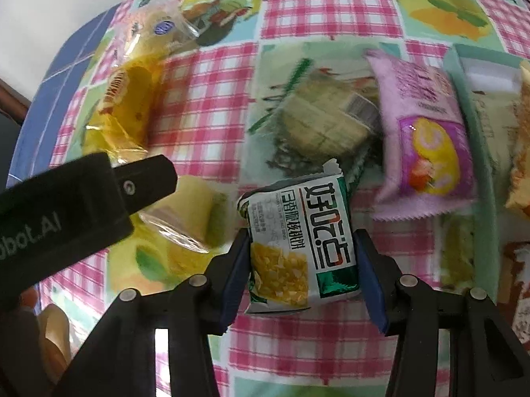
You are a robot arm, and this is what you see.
From the camera's view, relative to the green-wrapped biscuit, the purple snack bag at (x=427, y=143) is on the right.
The photo shows the jelly cup, relative to the purple snack bag at (x=427, y=143), on the left.
Vertical direction of the white-and-green corn snack packet from the teal tray at (x=484, y=168) in the frame: down
Horizontally in the image, the white-and-green corn snack packet is, relative to the purple snack bag at (x=427, y=143), to the left.
